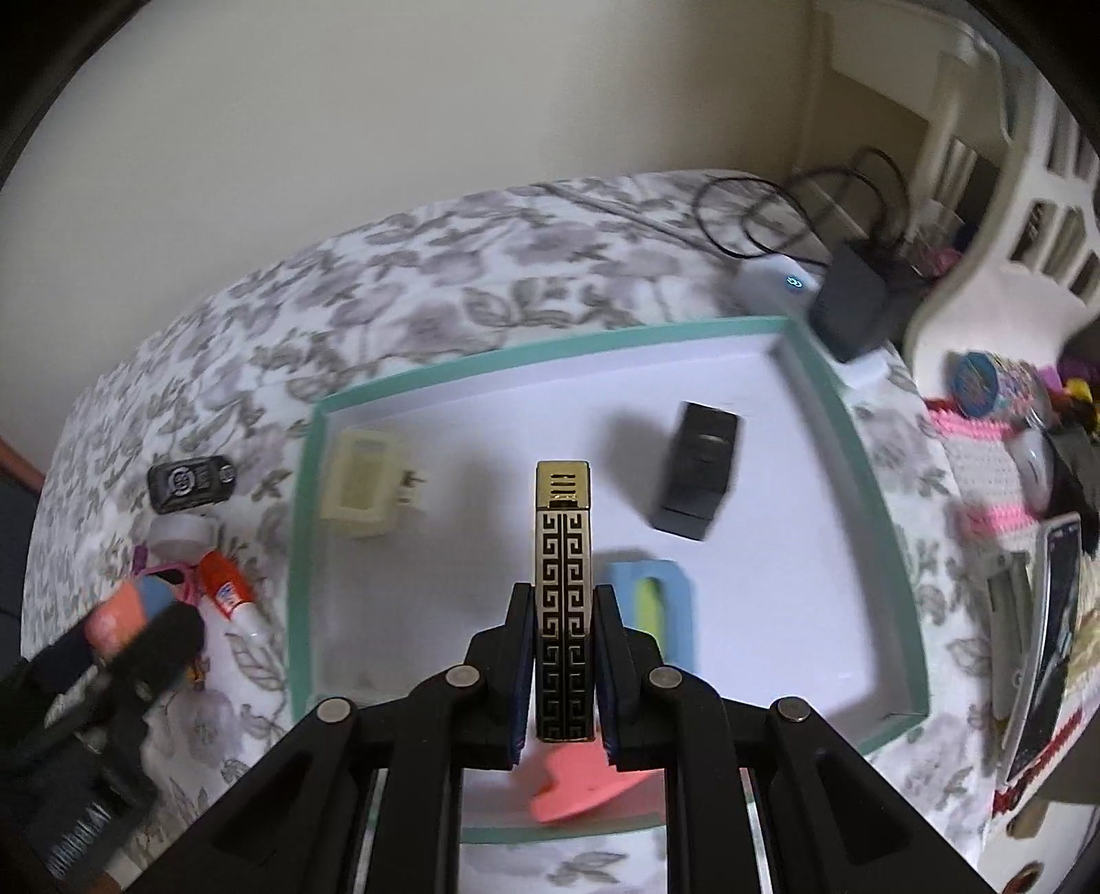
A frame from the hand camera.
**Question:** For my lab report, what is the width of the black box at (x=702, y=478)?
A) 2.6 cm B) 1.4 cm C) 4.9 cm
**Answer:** A) 2.6 cm

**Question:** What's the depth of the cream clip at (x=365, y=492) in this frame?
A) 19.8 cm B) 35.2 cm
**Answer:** A) 19.8 cm

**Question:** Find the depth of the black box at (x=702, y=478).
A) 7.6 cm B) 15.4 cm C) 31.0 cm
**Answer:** B) 15.4 cm

